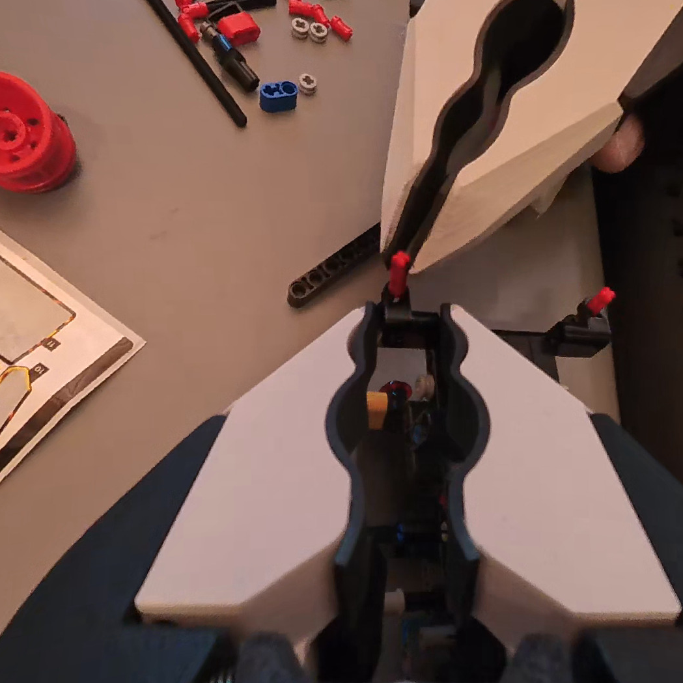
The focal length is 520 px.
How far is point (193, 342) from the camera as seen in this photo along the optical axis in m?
0.186

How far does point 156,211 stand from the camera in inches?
7.88

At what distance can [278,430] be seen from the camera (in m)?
0.092

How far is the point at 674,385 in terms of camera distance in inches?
7.54

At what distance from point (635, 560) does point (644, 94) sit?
0.110 meters

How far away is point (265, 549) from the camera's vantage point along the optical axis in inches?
2.80

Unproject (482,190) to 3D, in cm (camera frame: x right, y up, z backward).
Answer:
(3.6, 3.7, -12.7)

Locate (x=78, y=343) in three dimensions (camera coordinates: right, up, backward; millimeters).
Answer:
(-81, -1, -179)

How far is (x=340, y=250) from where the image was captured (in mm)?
199

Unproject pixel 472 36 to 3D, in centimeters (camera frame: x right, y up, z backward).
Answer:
(3.5, 7.7, -13.4)

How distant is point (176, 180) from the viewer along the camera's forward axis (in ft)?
0.676

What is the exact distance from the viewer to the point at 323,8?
0.244 meters

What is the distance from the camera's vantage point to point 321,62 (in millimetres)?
240
